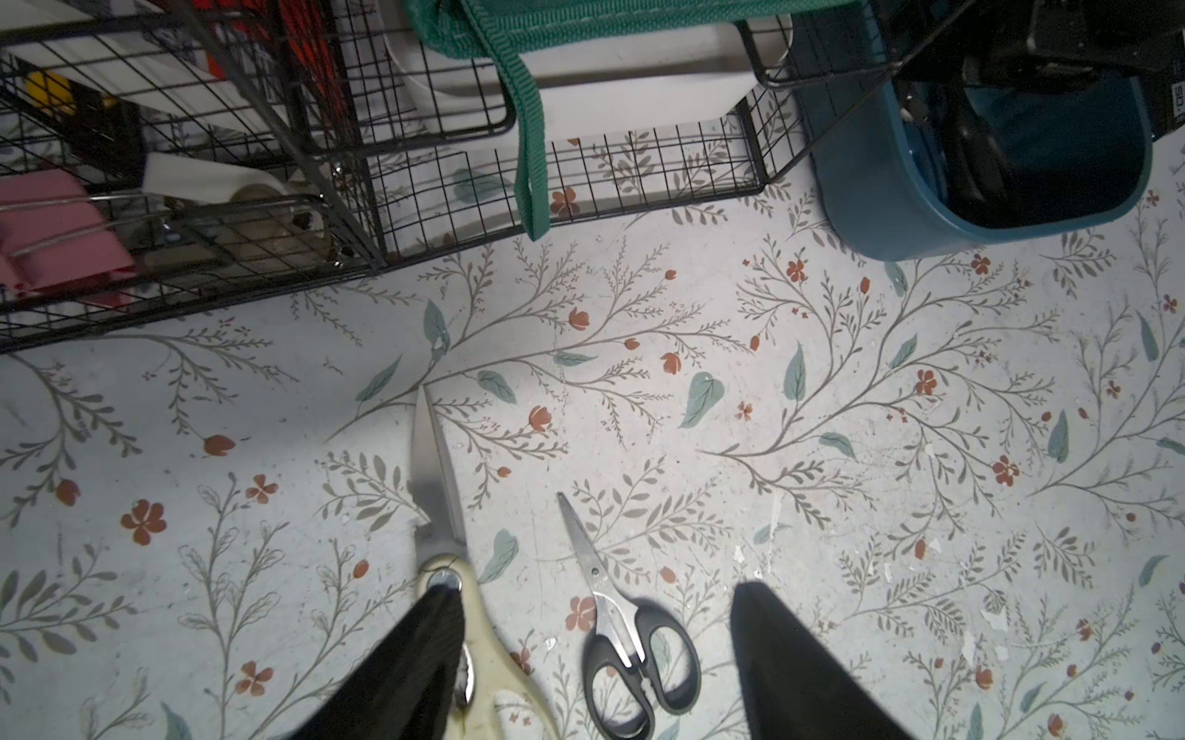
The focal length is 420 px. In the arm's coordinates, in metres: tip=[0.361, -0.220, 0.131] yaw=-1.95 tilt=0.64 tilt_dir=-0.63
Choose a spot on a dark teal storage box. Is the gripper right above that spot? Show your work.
Dark teal storage box: at (1076, 142)
Where the gripper would land: (549, 512)
Offset right in the image ≈ 0.309 m
Offset up in the image ≈ 0.196 m
Image right, in the arm's axes = (cos(yaw), sin(yaw)) = (cos(-1.95), sin(-1.95)) = (-0.370, -0.929)
Image up, in the arm's axes = (-sin(yaw), cos(yaw)) = (0.929, -0.370)
Move = offset right * image right + offset up * image up = 0.309 * (-0.370, -0.929) + 0.196 * (0.929, -0.370) = (0.068, -0.360) m
New position = tip + move = (0.361, -0.220) + (0.068, -0.360) = (0.429, -0.580) m
Distance to move = sqrt(0.068^2 + (-0.360)^2) = 0.366 m
Lined up (within 0.02 m)? 0.366 >= 0.02, so no
